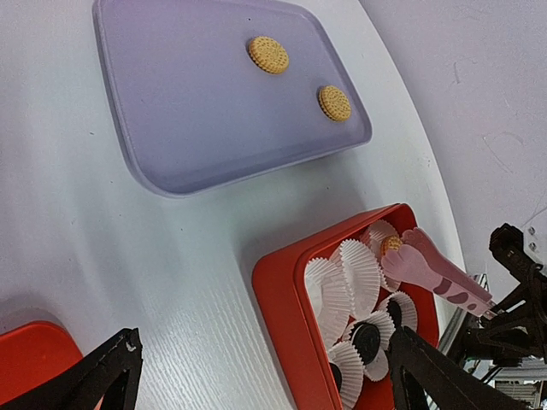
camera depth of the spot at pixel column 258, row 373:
209 millimeters.
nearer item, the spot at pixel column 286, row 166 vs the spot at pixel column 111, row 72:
The spot at pixel column 111, row 72.
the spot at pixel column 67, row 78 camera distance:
173 millimeters.
